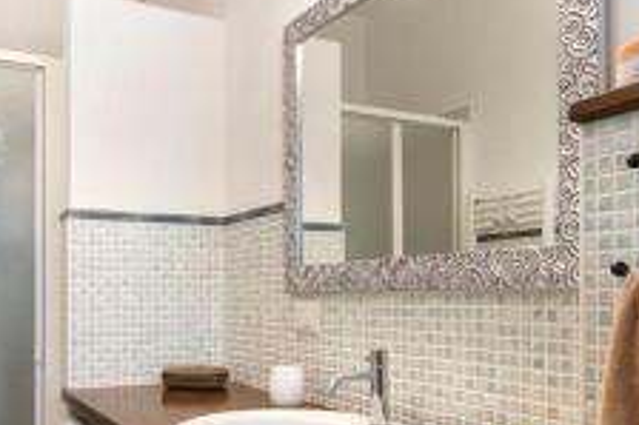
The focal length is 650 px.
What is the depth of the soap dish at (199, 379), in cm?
195.9
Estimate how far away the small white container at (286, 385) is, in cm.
168.6
